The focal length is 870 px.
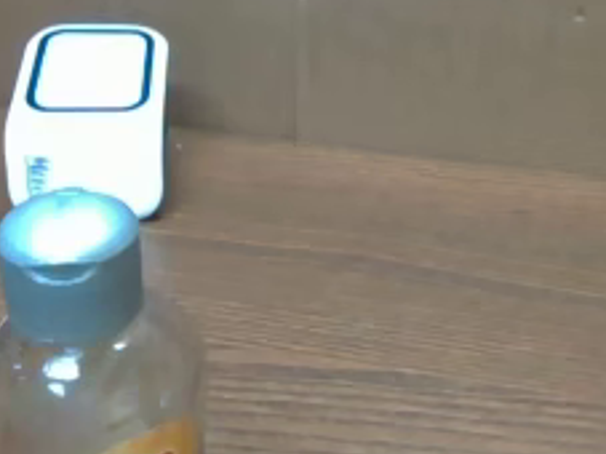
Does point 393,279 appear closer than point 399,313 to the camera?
No

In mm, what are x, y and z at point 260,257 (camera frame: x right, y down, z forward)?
(-23, 17, 506)

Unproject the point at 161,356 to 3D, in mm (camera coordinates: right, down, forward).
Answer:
(-34, 31, 219)

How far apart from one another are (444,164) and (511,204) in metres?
0.073

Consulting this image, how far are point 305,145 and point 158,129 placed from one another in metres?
0.155

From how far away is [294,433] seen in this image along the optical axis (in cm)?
37.7

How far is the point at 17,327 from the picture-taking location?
0.208 meters

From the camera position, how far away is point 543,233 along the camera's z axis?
1.747 feet

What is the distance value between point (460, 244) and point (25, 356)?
1.153 feet

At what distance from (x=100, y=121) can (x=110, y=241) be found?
33.6cm

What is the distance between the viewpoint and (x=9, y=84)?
2.318 feet

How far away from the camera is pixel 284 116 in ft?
2.139

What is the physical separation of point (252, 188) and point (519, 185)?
0.185 metres

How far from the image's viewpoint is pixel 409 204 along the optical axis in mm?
568

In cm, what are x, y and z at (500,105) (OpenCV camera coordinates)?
(14.1, -8.6, 60.1)

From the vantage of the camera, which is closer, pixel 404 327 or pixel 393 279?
pixel 404 327

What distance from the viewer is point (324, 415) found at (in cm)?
38.7

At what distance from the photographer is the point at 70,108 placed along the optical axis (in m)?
0.528

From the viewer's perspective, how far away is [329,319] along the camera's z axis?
0.452 meters
